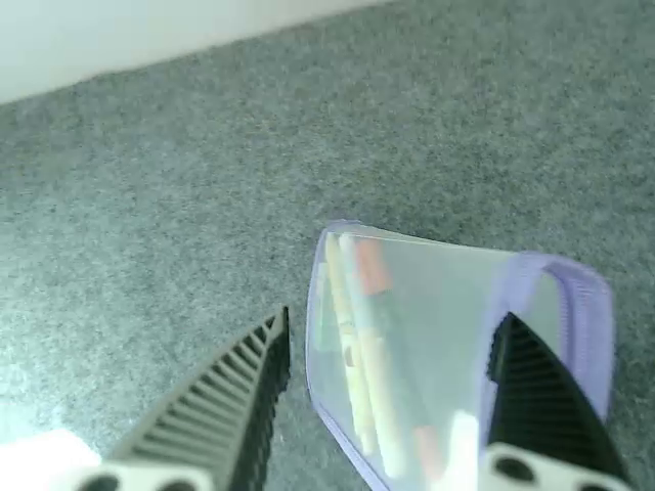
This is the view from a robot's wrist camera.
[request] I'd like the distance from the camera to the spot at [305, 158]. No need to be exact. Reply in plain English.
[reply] In camera coordinates, the spot at [305, 158] has a depth of 0.40 m.
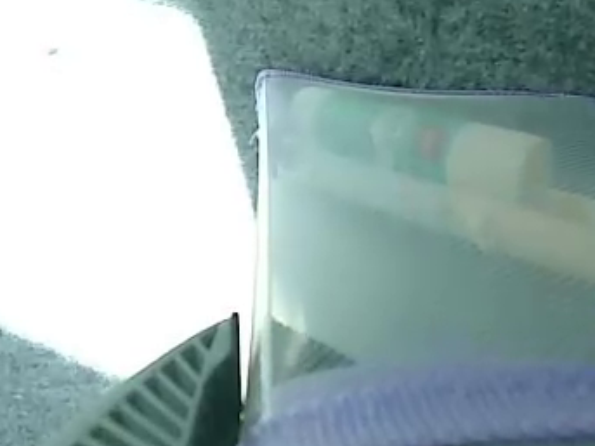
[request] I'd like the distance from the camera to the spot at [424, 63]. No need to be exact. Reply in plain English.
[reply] In camera coordinates, the spot at [424, 63] has a depth of 0.29 m.
